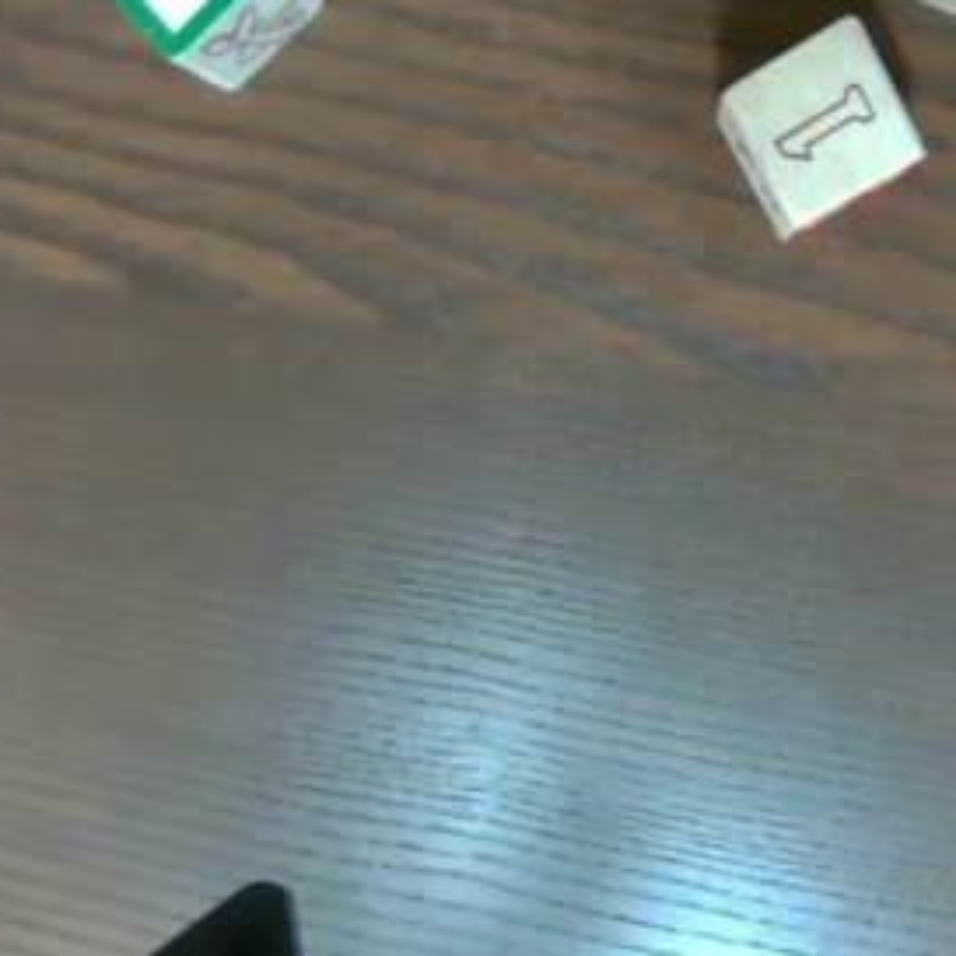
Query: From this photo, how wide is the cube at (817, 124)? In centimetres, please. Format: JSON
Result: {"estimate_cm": 3.1}
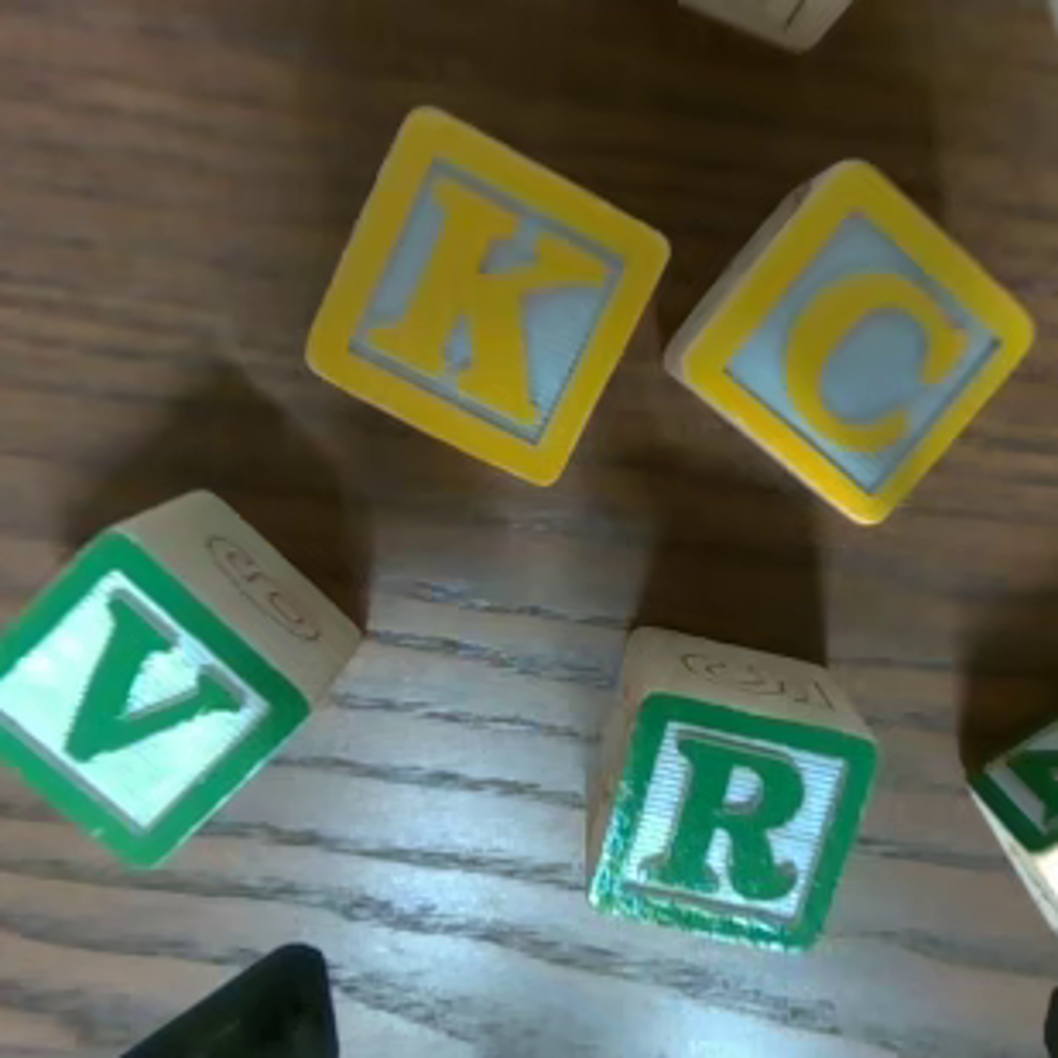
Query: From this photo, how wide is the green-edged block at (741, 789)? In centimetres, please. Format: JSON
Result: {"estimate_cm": 2.9}
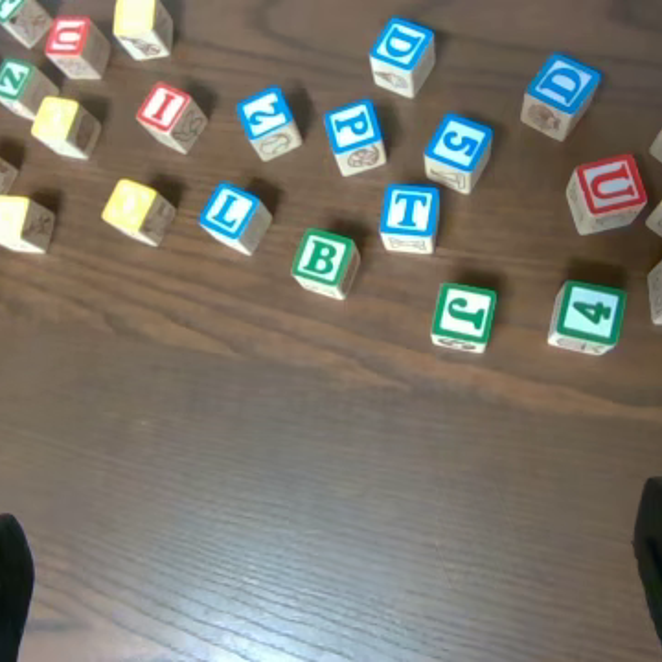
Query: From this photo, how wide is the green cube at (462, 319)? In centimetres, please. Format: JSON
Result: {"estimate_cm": 3.1}
